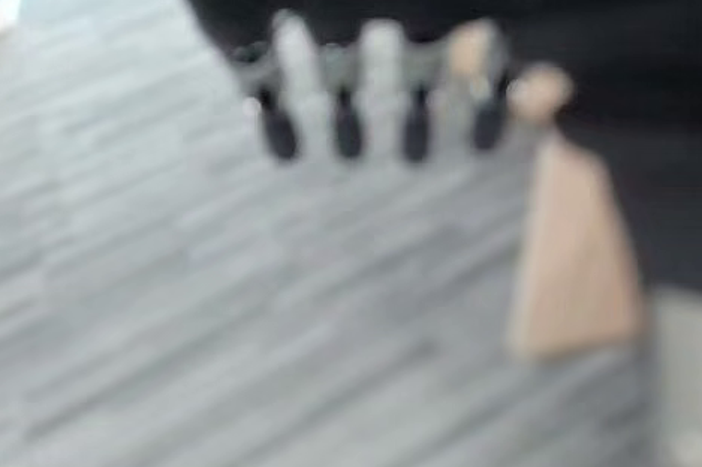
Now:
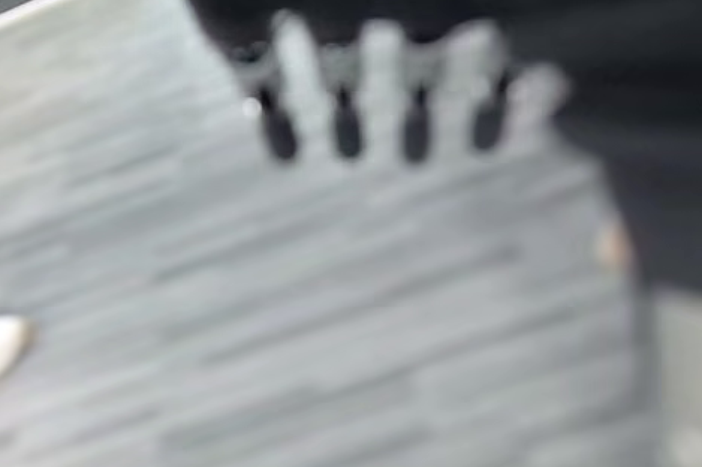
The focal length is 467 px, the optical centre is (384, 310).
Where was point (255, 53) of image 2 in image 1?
on the gripper
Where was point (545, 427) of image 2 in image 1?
out of view
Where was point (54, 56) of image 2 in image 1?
out of view
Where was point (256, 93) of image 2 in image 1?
on the gripper
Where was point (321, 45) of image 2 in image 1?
on the gripper
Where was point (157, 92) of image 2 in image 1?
[10, 189]
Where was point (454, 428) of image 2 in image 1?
out of view
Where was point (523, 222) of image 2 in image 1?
[438, 313]
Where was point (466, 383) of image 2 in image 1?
out of view
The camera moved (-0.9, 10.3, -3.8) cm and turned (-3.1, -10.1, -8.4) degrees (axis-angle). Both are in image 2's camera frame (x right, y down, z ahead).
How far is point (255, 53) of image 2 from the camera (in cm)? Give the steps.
Same point in image 1: it moves with the camera, so can't triangulate
Depth by eye ≈ 9.9 cm
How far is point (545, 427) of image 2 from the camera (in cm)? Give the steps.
Same point in image 1: out of view, so can't triangulate
Depth by eye ≈ 46.0 cm
